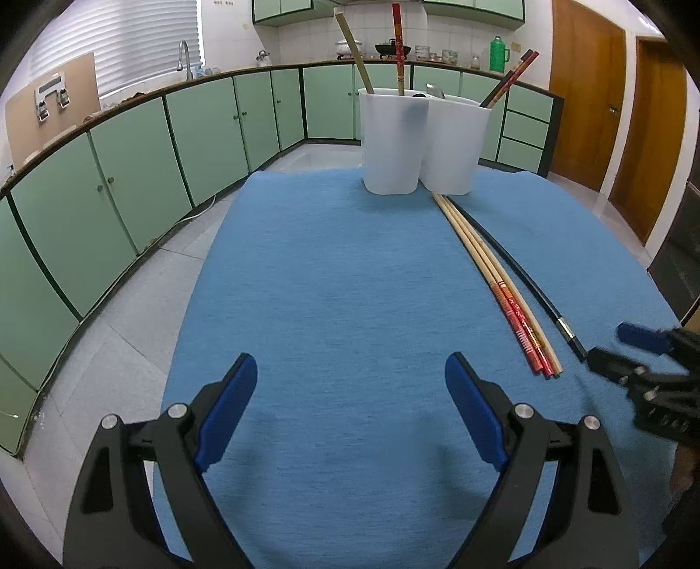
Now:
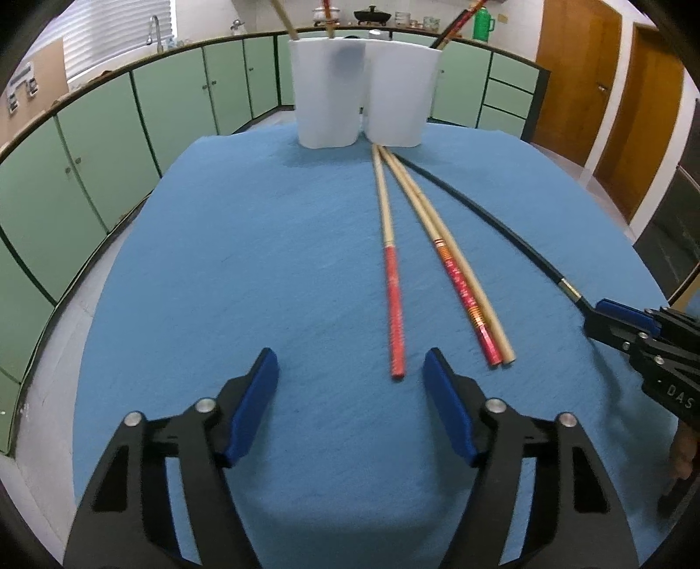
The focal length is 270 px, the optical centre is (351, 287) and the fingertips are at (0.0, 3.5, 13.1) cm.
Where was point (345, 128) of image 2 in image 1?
[410, 178]
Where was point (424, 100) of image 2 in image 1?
[475, 153]
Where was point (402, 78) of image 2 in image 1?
[459, 134]
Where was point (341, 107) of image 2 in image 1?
[407, 158]
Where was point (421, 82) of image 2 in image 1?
[475, 138]
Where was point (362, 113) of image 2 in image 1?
[422, 164]
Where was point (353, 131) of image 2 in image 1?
[415, 180]
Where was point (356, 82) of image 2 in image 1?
[421, 136]
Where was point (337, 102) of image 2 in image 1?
[404, 154]
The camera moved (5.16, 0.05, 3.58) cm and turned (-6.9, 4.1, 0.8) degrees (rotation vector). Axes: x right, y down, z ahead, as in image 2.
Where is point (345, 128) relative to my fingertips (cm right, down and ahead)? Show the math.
Match in image 1: (410, 178)
Lens distortion: too large to triangulate
Depth ≈ 24.6 cm
Right of the camera ≈ -0.7 cm
Down from the camera ≈ -16.5 cm
Offset = (right, down, depth) − fingertips = (-0.7, -16.5, 24.6) − (0.0, 3.5, 13.1) = (-0.7, -20.0, 11.5) cm
Between the fingers? no
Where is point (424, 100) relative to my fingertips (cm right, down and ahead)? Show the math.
Match in image 1: (475, 153)
Lens distortion: too large to triangulate
Depth ≈ 22.6 cm
Right of the camera ≈ 7.6 cm
Down from the camera ≈ -19.6 cm
Offset = (right, down, depth) − fingertips = (7.6, -19.6, 22.6) − (0.0, 3.5, 13.1) = (7.6, -23.1, 9.5) cm
Between the fingers? no
